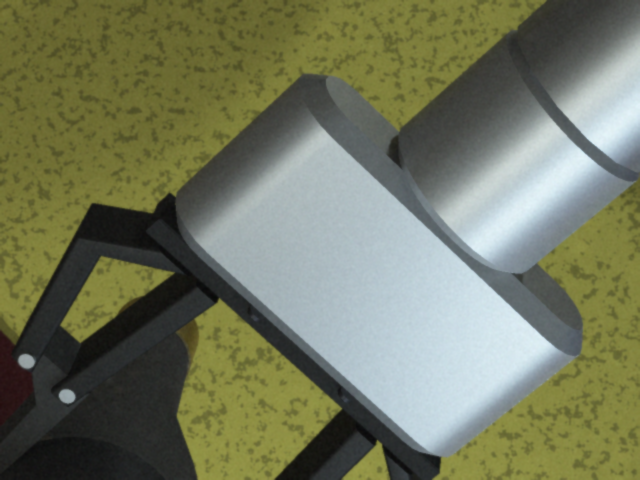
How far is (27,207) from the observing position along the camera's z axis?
0.954m

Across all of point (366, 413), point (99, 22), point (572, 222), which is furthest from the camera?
point (99, 22)

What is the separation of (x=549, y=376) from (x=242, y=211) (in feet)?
0.310

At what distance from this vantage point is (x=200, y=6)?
100.1cm

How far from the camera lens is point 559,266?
3.111ft

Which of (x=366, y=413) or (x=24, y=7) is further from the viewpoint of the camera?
(x=24, y=7)

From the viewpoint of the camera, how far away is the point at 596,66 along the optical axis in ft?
1.551

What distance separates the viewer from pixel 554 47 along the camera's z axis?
1.571 ft

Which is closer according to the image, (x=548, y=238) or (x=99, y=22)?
(x=548, y=238)

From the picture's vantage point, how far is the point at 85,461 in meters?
0.551

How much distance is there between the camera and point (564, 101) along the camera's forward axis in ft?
1.564

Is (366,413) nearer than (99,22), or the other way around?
(366,413)

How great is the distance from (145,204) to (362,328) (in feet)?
1.473

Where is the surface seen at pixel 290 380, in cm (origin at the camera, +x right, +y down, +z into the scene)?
(-1.4, 6.6, 92.2)

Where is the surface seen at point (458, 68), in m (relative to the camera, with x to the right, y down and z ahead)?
(0.070, -0.087, 0.990)

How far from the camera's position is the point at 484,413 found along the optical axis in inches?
20.84

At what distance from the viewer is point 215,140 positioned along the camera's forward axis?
38.23 inches

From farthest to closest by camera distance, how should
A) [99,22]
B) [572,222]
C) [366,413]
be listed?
1. [99,22]
2. [366,413]
3. [572,222]

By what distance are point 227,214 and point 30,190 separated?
0.464 metres

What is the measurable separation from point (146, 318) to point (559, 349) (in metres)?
0.111

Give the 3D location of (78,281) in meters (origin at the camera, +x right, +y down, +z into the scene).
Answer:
(-0.065, 0.011, 0.527)

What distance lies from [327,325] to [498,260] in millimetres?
52

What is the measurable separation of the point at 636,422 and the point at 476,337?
16.47 inches
